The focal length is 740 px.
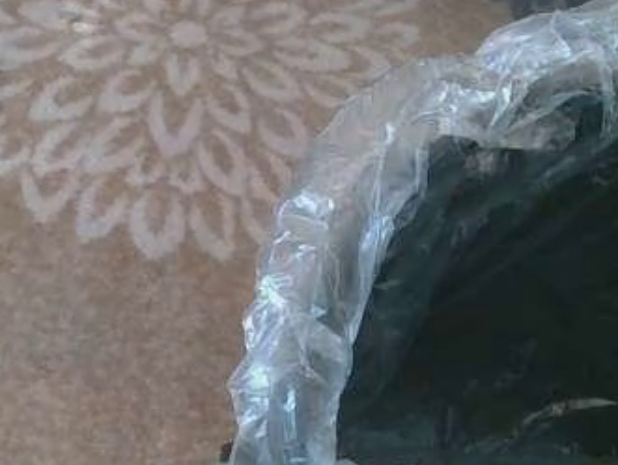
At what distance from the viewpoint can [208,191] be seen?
56.4cm

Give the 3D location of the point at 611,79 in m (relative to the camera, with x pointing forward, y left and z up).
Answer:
(0.191, -0.073, 0.037)

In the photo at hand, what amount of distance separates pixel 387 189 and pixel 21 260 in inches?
15.53

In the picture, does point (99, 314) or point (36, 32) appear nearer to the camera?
point (99, 314)

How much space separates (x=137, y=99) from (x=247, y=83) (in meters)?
0.10

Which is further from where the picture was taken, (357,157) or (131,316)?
(131,316)

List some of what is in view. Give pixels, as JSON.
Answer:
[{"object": "crinkly clear liner", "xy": [411, 146]}]

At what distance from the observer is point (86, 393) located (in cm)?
46.0

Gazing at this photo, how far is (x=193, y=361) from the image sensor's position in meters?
0.49

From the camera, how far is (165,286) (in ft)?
1.69

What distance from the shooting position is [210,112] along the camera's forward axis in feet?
1.98

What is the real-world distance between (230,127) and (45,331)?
0.741 ft

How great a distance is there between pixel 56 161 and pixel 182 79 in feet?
0.43

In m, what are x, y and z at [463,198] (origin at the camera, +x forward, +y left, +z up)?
(0.196, -0.039, 0.008)

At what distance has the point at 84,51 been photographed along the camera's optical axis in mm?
606

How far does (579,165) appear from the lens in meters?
0.20

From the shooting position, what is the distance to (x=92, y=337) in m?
0.48

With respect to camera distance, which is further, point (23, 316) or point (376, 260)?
point (23, 316)
